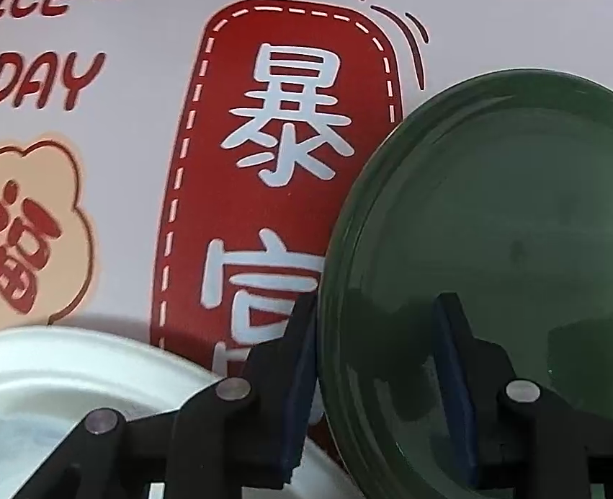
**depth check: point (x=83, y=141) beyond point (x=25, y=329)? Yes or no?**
Yes

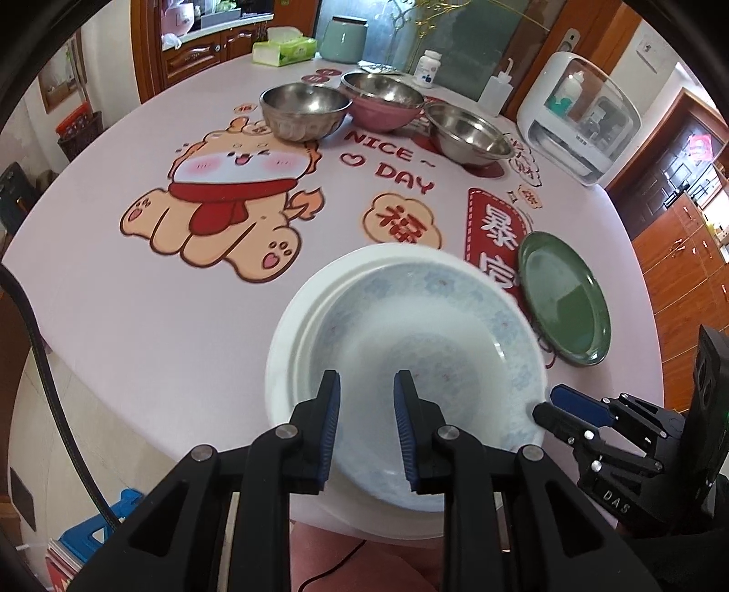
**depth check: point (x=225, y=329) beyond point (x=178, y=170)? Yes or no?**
No

